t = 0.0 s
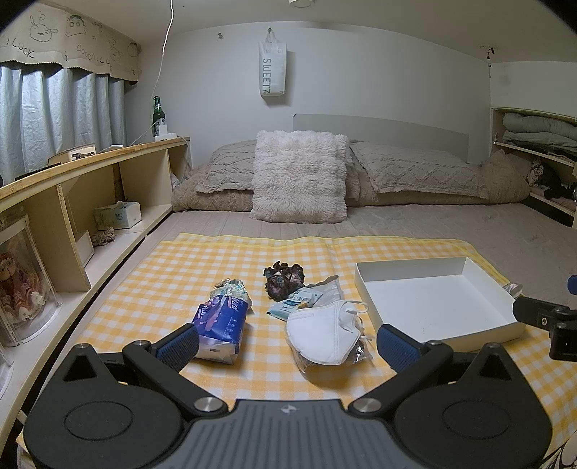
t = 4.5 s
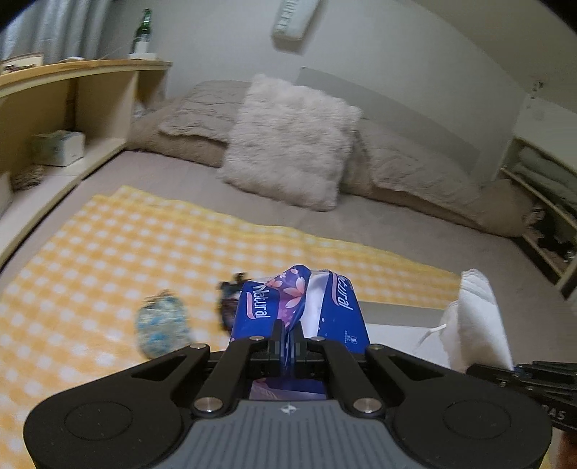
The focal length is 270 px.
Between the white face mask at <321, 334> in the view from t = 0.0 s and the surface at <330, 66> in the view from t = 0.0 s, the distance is 1382 mm.
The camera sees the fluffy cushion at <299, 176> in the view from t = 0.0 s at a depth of 935 mm.
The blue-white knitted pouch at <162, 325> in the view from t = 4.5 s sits 296 mm from the camera.
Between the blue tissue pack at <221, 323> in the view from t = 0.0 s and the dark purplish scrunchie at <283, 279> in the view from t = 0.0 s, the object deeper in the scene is the dark purplish scrunchie.
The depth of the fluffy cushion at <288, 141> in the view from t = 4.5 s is 689 mm.
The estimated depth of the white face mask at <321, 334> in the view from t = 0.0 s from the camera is 380 mm.
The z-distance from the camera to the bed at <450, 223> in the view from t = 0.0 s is 933 mm.
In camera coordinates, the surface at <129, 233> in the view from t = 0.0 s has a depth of 785 mm.
